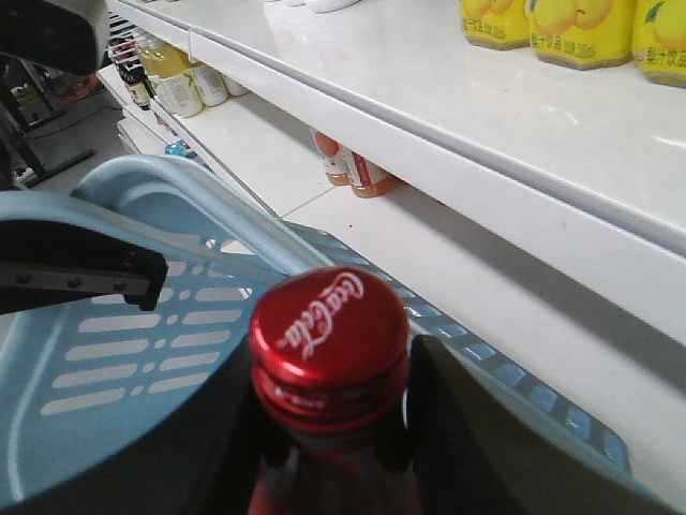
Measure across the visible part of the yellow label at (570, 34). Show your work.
Real size ≈ 5.4 cm
Opposite edges: (531, 34), (630, 34)
Size in the image = 630 − 531 = 99 px
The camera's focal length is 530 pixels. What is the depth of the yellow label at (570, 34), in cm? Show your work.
Distance from the camera = focal length × real size / size in the image = 530 × 5.4 / 99 = 28.9 cm
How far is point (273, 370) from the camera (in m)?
0.083
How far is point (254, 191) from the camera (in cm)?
83.7
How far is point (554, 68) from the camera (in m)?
0.313
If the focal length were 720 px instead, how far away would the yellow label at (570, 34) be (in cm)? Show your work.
Distance from the camera = focal length × real size / size in the image = 720 × 5.4 / 99 = 39.3 cm
